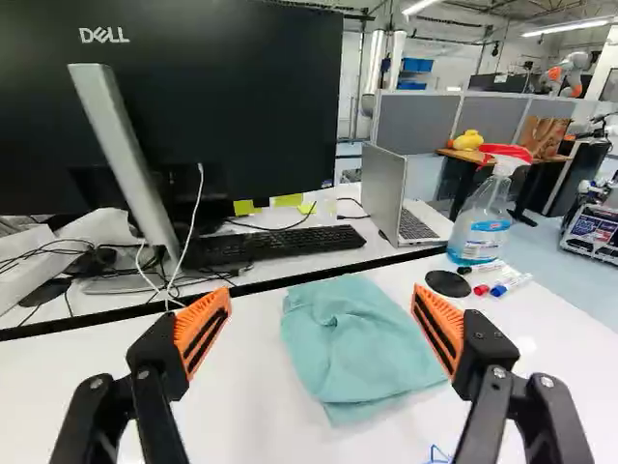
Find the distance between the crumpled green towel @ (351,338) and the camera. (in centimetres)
approximately 35.4 cm

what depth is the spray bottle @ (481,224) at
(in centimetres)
approximately 49.9 cm

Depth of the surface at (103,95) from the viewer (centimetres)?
approximately 31.2 cm

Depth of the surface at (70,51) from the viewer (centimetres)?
approximately 31.7 cm

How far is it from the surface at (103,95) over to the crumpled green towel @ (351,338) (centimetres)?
approximately 49.9 cm

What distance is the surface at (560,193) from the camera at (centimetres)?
approximately 248.8 cm

